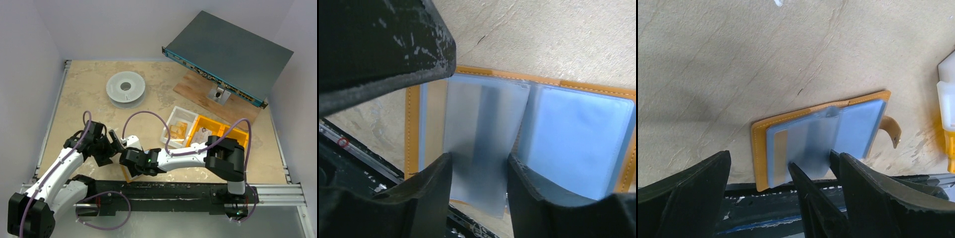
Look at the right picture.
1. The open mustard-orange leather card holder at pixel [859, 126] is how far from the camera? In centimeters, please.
24.3
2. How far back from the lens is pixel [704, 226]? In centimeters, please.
10.3
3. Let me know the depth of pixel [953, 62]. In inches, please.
9.6
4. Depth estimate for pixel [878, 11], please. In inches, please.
6.8
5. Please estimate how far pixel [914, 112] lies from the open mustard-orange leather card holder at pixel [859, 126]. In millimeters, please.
115
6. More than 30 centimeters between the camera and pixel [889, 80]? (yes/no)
no
